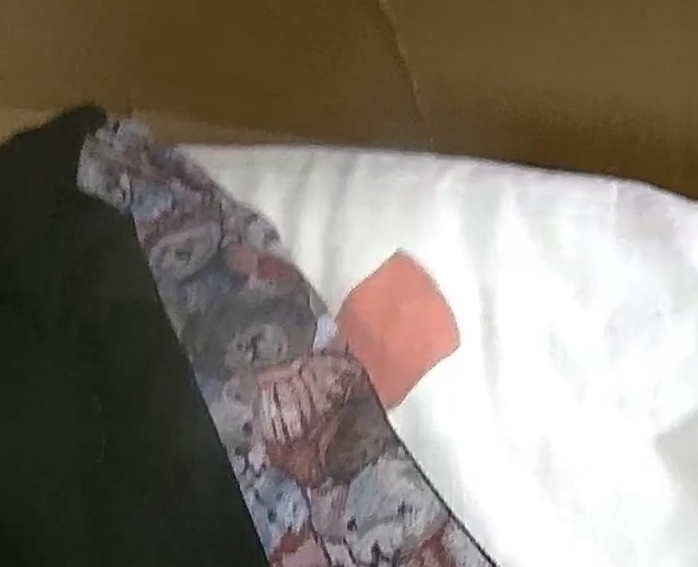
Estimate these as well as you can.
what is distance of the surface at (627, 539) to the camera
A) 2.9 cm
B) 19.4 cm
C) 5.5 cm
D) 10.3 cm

B)

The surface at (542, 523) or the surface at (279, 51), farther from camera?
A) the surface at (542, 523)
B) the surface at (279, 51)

B)

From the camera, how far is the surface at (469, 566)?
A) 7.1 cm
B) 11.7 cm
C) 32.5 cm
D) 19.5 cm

D)

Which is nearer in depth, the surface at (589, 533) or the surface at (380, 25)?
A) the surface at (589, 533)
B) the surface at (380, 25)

A)

